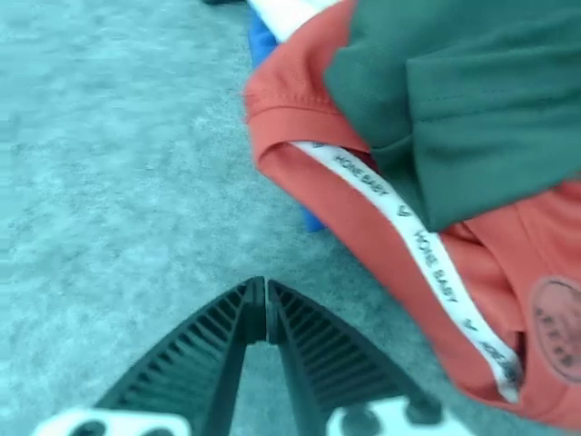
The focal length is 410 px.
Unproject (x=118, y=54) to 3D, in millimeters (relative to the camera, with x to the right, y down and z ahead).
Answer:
(-79, -77, 192)

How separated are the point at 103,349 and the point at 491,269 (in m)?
0.132

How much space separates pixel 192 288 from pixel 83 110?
94 mm

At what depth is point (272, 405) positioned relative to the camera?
0.479ft

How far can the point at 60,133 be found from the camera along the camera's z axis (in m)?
0.176

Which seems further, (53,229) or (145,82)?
(145,82)

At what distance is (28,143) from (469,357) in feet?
0.611

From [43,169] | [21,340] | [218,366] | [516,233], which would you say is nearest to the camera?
[218,366]

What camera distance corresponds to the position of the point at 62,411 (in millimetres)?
141

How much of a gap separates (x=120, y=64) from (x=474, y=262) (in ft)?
0.563

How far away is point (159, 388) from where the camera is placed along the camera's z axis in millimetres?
84

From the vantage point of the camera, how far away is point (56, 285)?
0.508 ft

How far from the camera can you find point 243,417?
0.144 meters

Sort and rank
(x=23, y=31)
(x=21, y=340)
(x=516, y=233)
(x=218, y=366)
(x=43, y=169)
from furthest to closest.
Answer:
1. (x=23, y=31)
2. (x=43, y=169)
3. (x=21, y=340)
4. (x=516, y=233)
5. (x=218, y=366)

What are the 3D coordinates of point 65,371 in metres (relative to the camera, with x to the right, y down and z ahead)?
(-0.079, 0.054, 0.145)

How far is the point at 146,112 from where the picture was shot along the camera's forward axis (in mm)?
182

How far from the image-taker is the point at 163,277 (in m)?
0.158

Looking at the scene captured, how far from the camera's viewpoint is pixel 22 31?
0.193 metres

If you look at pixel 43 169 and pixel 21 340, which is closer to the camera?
pixel 21 340

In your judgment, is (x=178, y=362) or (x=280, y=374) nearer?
(x=178, y=362)

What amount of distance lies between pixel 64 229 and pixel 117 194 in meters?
0.024

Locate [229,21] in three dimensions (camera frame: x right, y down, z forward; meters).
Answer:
(-0.029, -0.097, 0.203)
